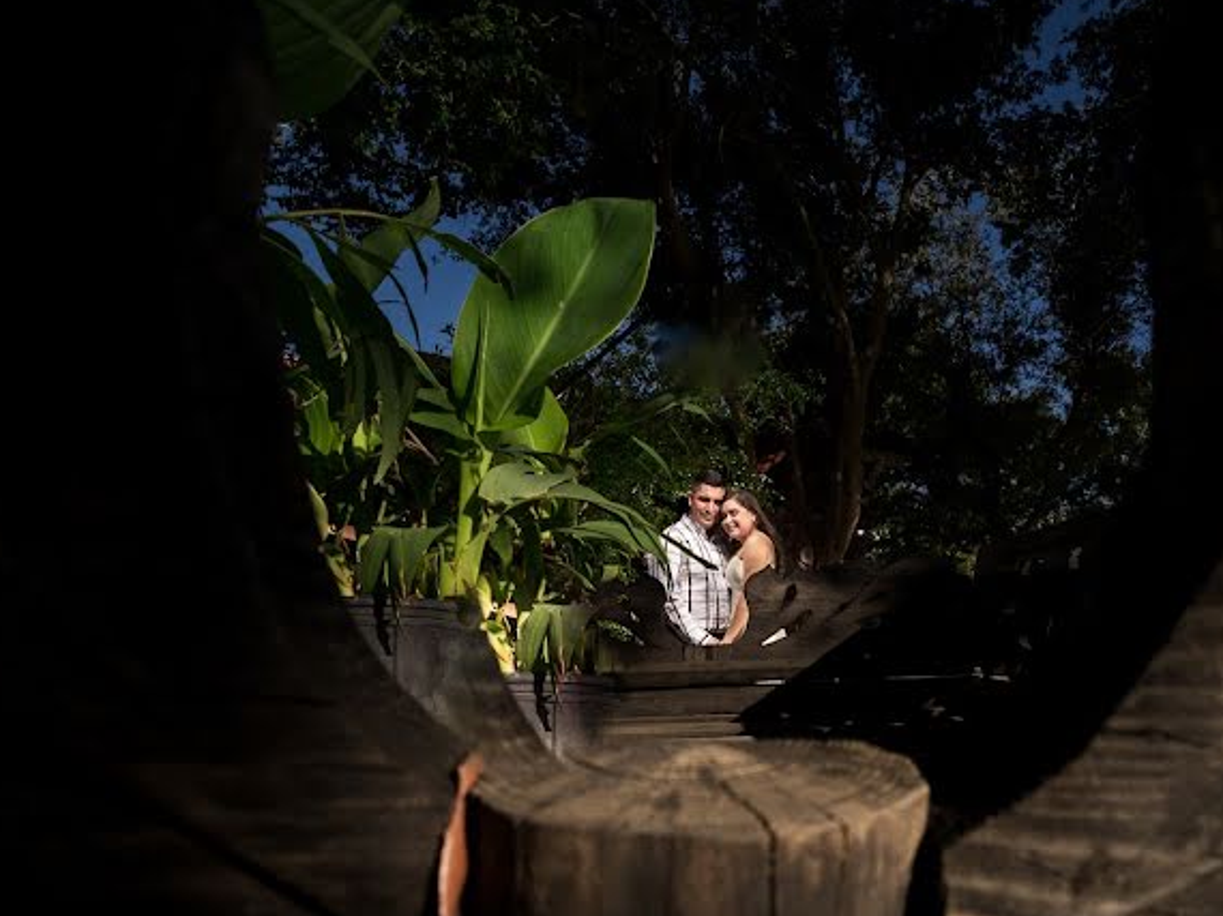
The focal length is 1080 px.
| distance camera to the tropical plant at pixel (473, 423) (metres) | 3.03 |
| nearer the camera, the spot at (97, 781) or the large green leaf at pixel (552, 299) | spot at (97, 781) |
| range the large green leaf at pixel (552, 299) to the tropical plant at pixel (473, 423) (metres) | 0.41 |
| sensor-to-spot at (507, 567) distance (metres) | 3.22 |
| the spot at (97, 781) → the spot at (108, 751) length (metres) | 0.03 |
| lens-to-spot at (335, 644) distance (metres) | 1.08 |
